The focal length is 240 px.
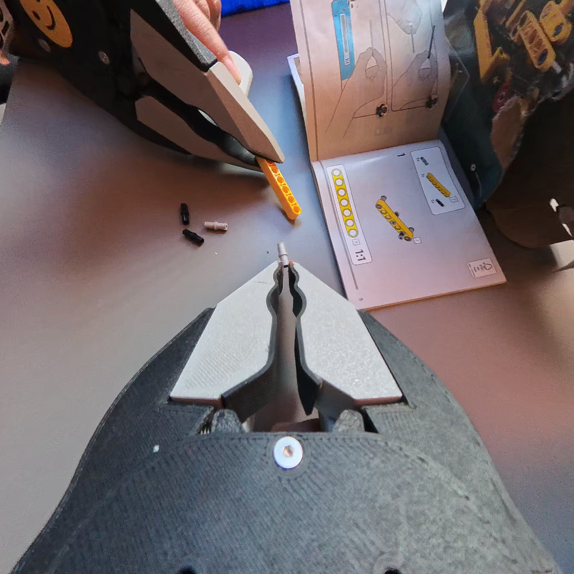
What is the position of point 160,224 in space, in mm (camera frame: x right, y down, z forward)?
(-96, -47, 182)

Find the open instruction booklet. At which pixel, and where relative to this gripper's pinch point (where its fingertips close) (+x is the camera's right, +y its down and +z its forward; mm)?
[404, 223], offset (83, -30, 17)

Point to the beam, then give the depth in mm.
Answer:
[282, 189], 169 mm

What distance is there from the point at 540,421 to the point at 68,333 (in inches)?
11.37

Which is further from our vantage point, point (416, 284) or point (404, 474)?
point (416, 284)

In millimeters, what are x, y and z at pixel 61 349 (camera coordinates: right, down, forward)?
(-146, 41, 157)

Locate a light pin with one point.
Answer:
(216, 226)

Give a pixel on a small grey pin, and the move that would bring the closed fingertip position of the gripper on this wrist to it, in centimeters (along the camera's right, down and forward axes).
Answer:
(282, 250), offset (-0.3, -1.0, 0.4)

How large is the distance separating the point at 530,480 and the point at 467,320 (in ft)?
0.276

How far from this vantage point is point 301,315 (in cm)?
9.5

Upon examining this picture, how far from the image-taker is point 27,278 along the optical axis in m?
0.173

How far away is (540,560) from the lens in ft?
0.132

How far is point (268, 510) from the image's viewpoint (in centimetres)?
4.2

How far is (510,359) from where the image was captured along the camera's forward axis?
143mm

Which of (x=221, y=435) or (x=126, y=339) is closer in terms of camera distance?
(x=221, y=435)

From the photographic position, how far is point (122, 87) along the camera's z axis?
15.4 cm

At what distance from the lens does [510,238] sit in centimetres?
16.4

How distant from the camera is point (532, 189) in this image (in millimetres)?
160

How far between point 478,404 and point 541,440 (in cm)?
3.4

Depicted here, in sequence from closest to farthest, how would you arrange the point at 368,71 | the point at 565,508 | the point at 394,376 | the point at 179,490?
the point at 179,490
the point at 394,376
the point at 565,508
the point at 368,71
